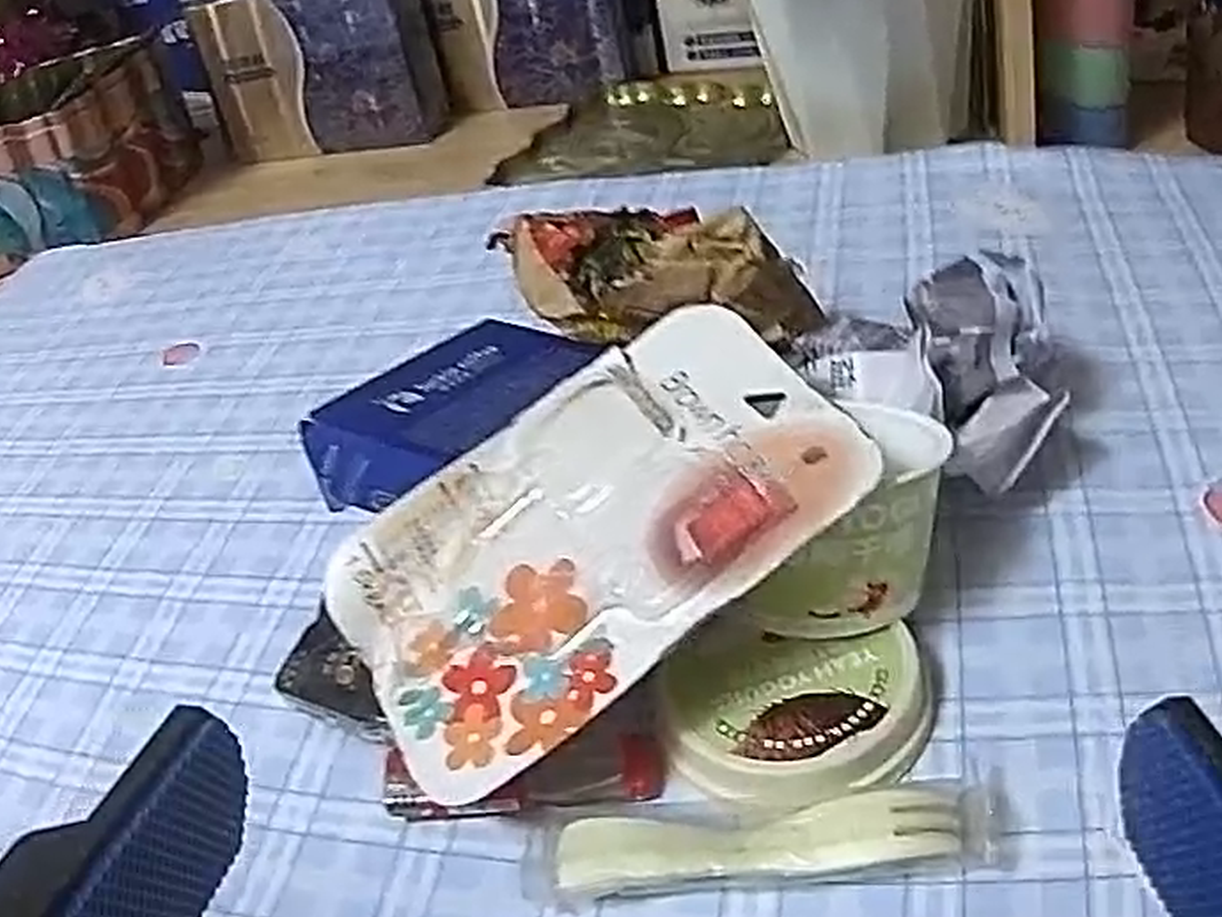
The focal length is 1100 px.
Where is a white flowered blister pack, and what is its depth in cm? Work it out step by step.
Position in the image: (598, 556)
Edges: (378, 701), (794, 373)
Size in the image = √((794 − 378)² + (701 − 373)²) = 530 px
Real size ≈ 16.8 cm
Distance = focal length × real size / size in the image = 1100 × 16.8 / 530 = 34.9 cm
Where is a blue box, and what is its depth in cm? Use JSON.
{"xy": [438, 414], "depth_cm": 41.1}
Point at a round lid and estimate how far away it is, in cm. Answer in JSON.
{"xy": [802, 706], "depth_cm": 31.9}
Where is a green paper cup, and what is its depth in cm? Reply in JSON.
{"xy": [864, 538], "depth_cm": 31.9}
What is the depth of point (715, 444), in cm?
33.1
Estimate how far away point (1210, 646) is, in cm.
32.9
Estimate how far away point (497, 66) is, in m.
0.91
